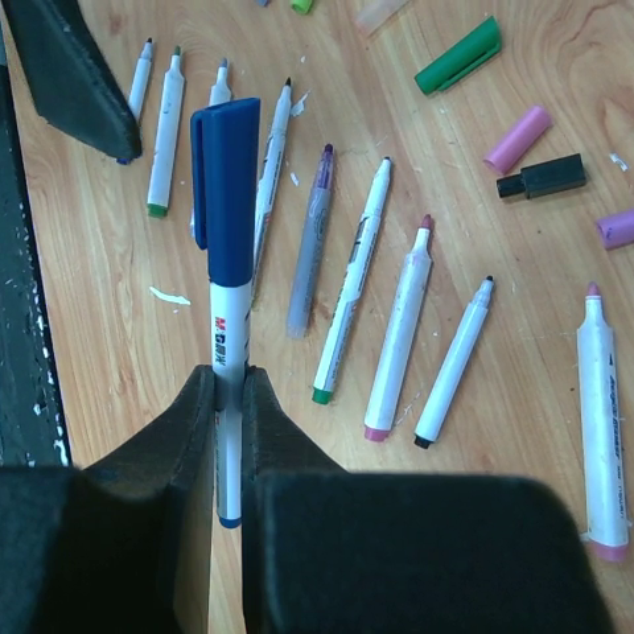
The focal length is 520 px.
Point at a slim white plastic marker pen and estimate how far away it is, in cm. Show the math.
Position in the image: (597, 359)
Opposite edges: (595, 284), (609, 560)
Size in pixels = sqrt((609 - 595)**2 + (560 - 284)**2) = 276 px
True size ~ 11.1 cm
Depth = focal length * true size / size in pixels = 520 * 11.1 / 276 = 20.9 cm
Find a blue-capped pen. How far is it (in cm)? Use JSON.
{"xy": [225, 131], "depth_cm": 10.0}
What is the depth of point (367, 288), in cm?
26.6
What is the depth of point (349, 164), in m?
0.28
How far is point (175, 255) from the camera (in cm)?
32.7
